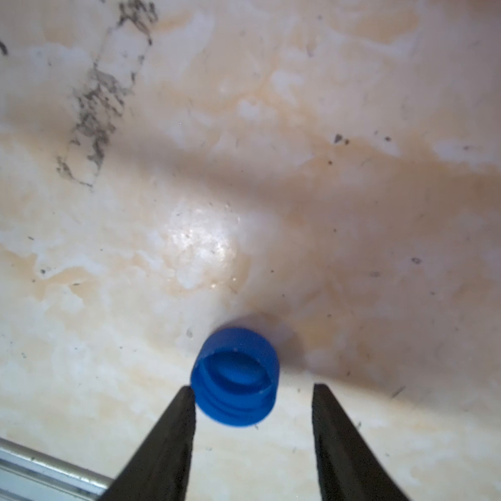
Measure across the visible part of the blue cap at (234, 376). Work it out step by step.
True size ≈ 3.5 cm
Edge pixels: (226, 424), (243, 328)
Apparent size = √((243 − 226)² + (424 − 328)²) = 97 px
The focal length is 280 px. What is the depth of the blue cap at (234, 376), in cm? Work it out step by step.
Depth = focal length × true size ÷ apparent size = 280 × 3.5 ÷ 97 = 10.1 cm
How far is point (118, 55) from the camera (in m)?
0.082
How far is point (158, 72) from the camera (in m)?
0.082
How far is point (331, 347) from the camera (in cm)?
10.4
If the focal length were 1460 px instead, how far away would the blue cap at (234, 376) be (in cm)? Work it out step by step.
Depth = focal length × true size ÷ apparent size = 1460 × 3.5 ÷ 97 = 52.7 cm
